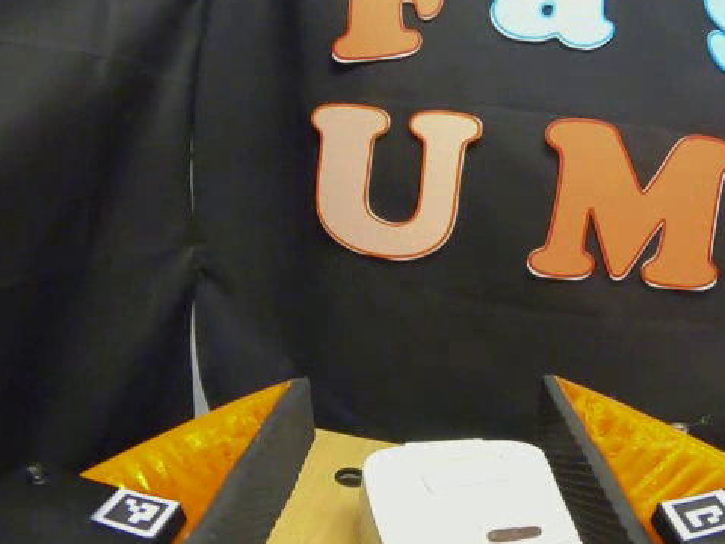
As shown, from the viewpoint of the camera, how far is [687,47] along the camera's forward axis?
24.77 inches

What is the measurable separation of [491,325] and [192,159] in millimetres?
716

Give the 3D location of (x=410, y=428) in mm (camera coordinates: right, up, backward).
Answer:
(88, -373, -960)

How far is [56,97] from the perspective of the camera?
23.63 inches

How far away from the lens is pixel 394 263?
0.883 metres

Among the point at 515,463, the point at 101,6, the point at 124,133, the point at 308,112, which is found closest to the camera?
the point at 515,463

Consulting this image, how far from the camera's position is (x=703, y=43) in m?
0.616

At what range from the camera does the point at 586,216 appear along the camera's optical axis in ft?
2.451

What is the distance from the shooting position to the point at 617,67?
2.235 ft

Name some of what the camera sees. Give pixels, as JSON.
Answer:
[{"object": "white rice cooker", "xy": [478, 540]}]

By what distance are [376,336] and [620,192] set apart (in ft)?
1.767

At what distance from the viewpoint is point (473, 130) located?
2.543ft

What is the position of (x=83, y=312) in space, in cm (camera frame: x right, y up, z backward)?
(-48.2, -9.8, -73.8)

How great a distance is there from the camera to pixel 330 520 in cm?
62.5

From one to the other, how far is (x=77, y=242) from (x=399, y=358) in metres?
0.628

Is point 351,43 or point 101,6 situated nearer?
point 101,6

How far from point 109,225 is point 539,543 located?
81.7 centimetres
